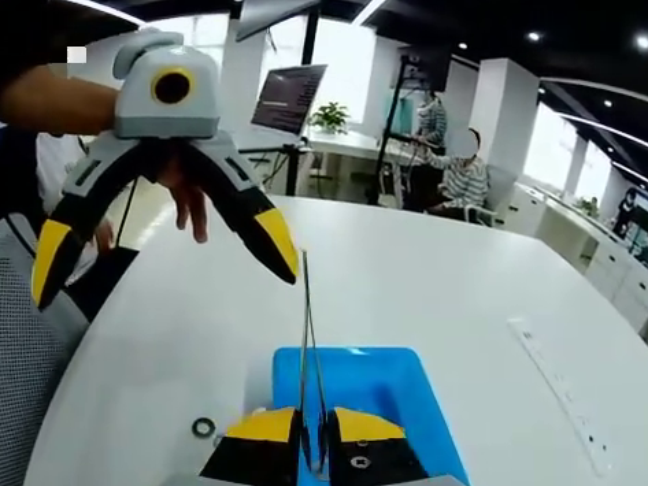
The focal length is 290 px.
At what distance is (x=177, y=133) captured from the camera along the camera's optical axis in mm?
177

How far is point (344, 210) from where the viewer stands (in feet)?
2.275

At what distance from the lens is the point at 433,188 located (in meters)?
2.360

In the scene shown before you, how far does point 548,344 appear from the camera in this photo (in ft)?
1.120

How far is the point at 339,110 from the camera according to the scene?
299.3 cm

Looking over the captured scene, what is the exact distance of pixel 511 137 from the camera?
337.9 cm

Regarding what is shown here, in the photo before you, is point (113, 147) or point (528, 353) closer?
point (113, 147)

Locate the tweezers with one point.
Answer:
(307,336)

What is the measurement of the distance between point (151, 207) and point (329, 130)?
195.4cm

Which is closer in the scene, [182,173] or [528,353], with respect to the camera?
[182,173]

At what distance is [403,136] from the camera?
172.5 centimetres

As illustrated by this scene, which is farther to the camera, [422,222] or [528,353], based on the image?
[422,222]

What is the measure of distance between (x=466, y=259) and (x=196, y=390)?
55.2 cm

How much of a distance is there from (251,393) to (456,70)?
197.02 inches

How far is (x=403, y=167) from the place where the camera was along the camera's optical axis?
2.263 metres

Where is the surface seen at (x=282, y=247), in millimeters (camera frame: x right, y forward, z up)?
(-25, 177, -2)

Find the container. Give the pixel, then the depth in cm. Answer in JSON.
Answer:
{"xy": [392, 397], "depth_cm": 23.2}

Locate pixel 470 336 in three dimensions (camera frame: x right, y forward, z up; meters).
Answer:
(0.200, 0.341, -0.120)

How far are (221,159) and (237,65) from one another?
4316mm
